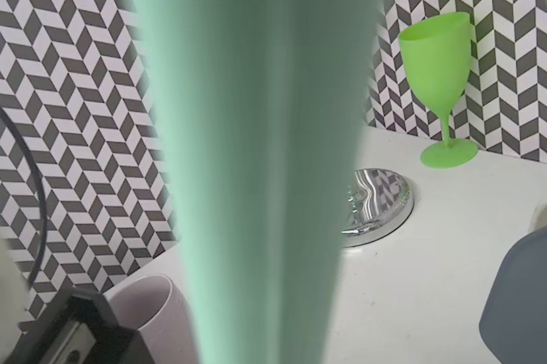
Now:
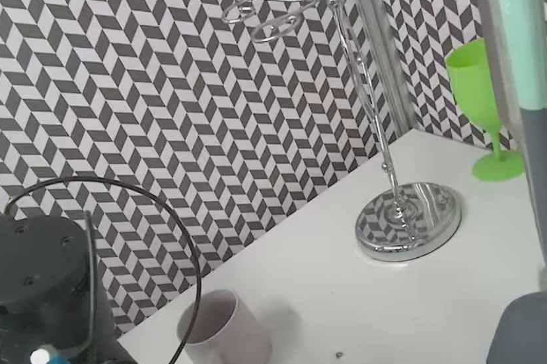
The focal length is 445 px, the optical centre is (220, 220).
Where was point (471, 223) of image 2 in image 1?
[425, 207]
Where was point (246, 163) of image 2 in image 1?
hidden
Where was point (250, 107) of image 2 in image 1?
hidden
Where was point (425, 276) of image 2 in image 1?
[380, 260]
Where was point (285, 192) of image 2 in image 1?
hidden
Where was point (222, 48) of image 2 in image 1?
hidden
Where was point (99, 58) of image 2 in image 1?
[16, 6]
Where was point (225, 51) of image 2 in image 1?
hidden
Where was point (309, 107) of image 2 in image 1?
hidden
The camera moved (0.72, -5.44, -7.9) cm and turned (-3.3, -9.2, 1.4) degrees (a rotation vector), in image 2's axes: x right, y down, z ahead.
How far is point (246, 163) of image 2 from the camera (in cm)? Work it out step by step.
Same point in image 1: hidden, so can't triangulate
Depth ≈ 79.8 cm
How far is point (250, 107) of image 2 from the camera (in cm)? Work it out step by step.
Same point in image 1: hidden, so can't triangulate
Depth ≈ 76.3 cm
